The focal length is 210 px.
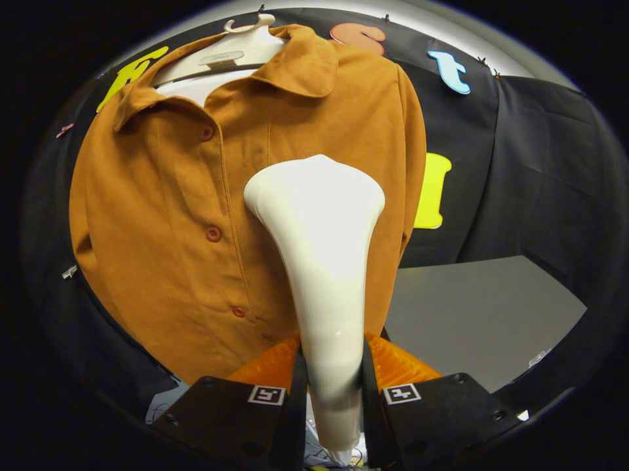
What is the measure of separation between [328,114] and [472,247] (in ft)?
3.291

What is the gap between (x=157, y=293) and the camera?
0.577ft

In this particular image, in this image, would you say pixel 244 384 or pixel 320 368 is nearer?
pixel 244 384

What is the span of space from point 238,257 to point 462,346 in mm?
294

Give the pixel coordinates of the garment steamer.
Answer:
(320, 261)

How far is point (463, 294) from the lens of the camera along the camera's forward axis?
28.8 centimetres

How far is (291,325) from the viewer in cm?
20.2

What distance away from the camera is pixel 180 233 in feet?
0.544

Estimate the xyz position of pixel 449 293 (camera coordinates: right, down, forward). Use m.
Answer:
(0.221, 0.110, 0.293)

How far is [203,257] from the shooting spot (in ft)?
0.578

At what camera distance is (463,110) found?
21.12 inches

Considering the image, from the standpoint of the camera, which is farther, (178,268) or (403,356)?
(178,268)

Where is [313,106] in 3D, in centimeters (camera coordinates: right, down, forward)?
(-0.4, -12.7, 15.2)

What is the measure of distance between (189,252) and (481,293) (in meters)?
0.436

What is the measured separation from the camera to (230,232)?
0.171m

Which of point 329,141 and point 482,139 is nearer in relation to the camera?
point 329,141

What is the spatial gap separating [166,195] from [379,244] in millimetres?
206

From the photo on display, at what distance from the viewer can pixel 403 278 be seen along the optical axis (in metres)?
0.332

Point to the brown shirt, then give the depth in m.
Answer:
(173,216), 0.160 m
